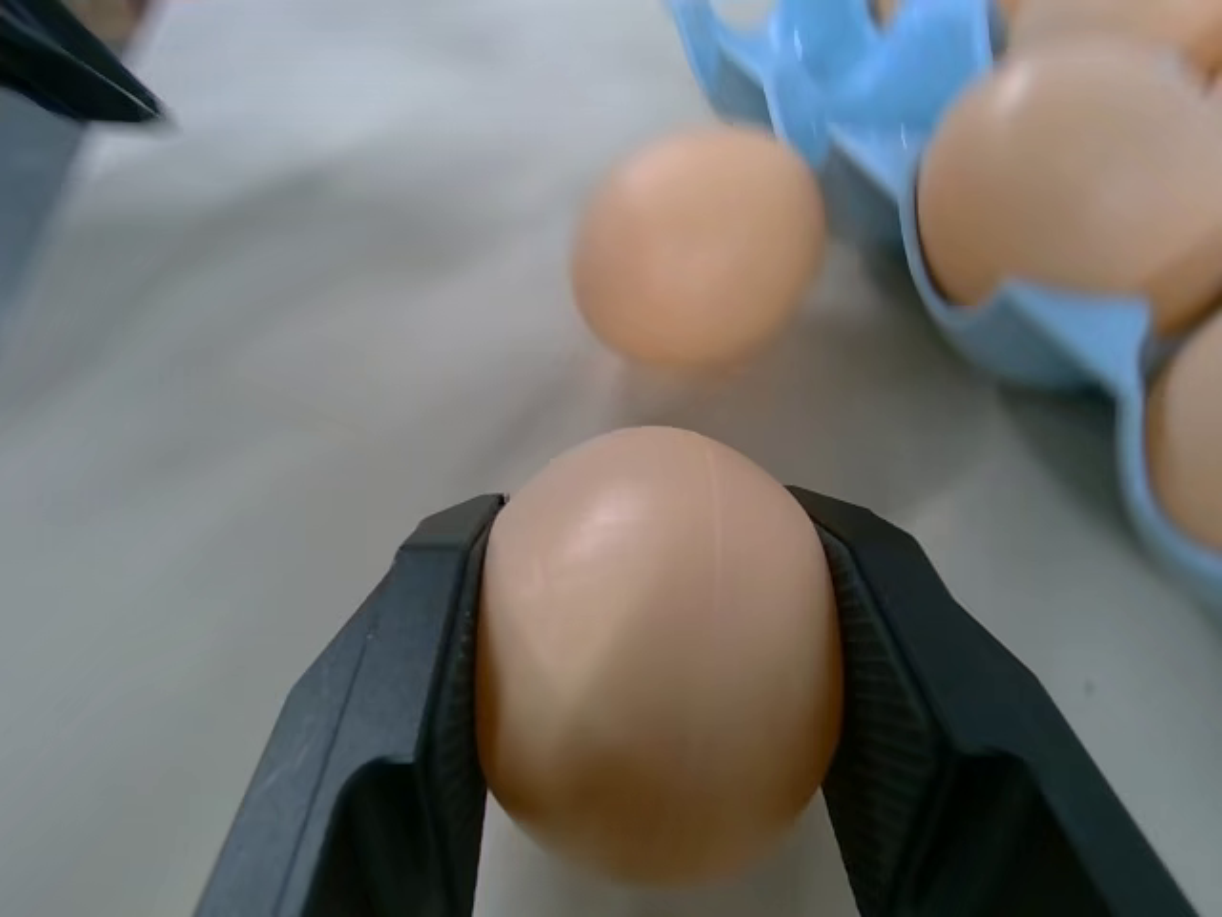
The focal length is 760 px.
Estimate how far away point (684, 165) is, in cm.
11.7
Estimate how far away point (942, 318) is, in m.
0.116
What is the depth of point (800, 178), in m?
0.122
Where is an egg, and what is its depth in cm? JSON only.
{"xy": [659, 688], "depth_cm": 6.3}
